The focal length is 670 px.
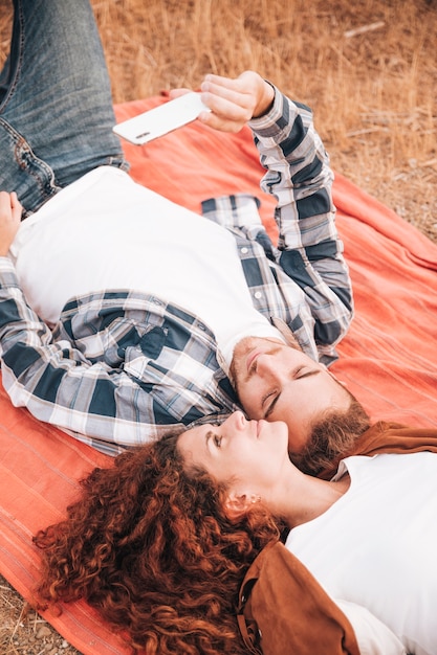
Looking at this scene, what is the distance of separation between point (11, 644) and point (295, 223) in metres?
1.89

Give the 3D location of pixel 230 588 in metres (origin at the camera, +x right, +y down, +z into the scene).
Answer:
(0.03, 0.76, 1.93)

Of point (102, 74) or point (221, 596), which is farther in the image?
point (102, 74)

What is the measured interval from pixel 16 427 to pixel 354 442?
1.24 metres

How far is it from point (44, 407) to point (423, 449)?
1.32 metres

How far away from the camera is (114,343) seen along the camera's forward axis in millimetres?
2572

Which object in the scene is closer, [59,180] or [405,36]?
[59,180]

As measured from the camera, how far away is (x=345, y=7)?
17.7 feet

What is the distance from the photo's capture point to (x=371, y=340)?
9.97 ft

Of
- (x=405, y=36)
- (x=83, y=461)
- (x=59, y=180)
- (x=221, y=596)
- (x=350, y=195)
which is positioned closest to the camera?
(x=221, y=596)

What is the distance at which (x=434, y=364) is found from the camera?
9.62 ft

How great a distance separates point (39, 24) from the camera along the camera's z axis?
295cm

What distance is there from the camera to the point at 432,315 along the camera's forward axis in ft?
10.3

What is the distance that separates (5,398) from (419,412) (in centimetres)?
164

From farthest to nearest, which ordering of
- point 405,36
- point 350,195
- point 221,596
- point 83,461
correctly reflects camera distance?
point 405,36 > point 350,195 > point 83,461 > point 221,596

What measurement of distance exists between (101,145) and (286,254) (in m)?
1.00

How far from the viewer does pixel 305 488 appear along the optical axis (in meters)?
2.10

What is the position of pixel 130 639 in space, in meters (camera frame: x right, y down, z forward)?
(-0.26, 0.92, 1.96)

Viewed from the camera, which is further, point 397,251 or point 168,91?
point 168,91

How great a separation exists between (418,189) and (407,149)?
0.38 meters

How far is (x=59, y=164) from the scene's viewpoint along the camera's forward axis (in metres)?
2.94

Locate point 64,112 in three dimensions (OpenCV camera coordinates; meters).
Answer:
(-0.68, -0.95, 2.96)

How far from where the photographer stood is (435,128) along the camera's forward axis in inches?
171
